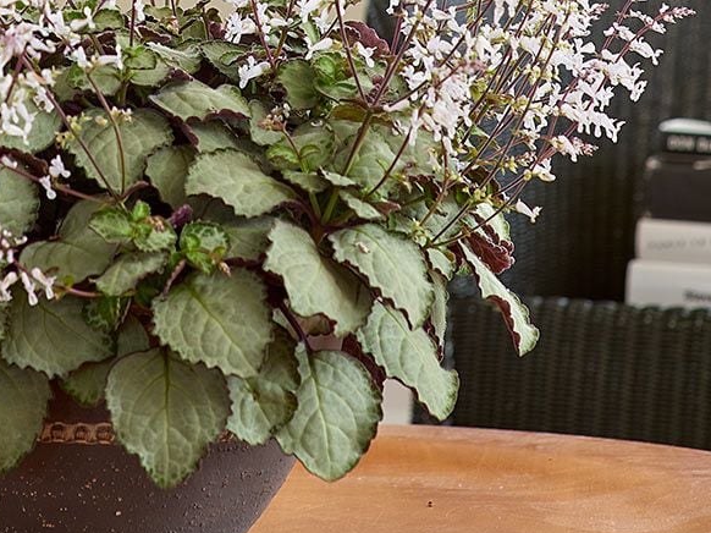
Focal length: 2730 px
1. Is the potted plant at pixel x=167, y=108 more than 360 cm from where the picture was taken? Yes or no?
No.
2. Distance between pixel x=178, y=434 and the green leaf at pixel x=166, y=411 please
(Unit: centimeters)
Approximately 1.4 cm.
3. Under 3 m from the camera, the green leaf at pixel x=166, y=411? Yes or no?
Yes.
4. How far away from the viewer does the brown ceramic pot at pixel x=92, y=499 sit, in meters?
Approximately 1.593 m.
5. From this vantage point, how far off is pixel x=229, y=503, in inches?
Approximately 64.0 in.
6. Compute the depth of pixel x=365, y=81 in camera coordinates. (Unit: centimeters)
Approximately 162.3 cm.
